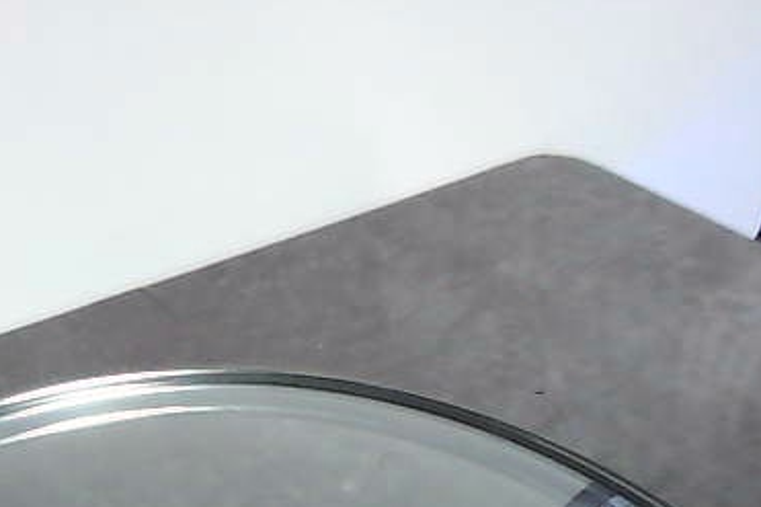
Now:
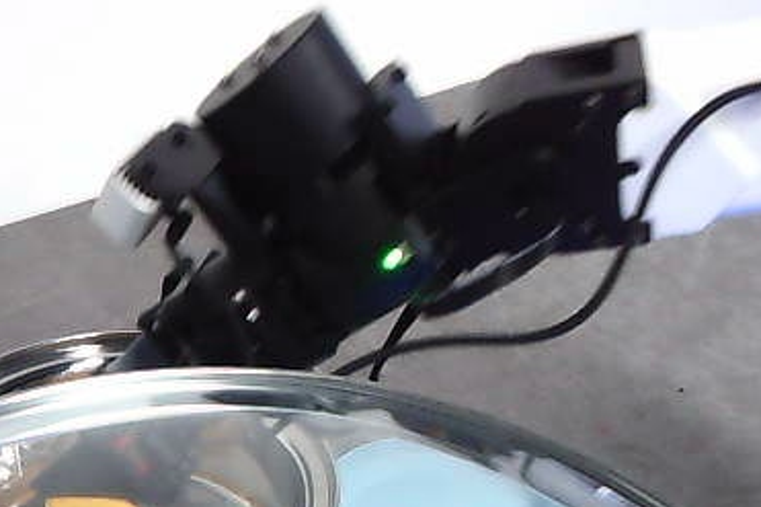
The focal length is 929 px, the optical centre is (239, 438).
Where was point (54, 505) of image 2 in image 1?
out of view
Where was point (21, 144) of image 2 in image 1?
out of view
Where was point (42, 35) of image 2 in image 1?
[8, 121]
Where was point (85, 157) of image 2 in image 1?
[60, 266]
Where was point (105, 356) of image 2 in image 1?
out of view
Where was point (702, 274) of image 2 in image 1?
out of view
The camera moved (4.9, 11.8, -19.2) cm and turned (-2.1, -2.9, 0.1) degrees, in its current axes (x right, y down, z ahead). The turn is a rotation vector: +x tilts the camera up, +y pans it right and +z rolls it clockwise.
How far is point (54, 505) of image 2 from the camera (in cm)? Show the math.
Match in image 1: out of view, so can't triangulate
Depth by eye ≈ 19.7 cm
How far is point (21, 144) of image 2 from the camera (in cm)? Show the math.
Match in image 1: out of view, so can't triangulate
Depth by eye ≈ 88.7 cm
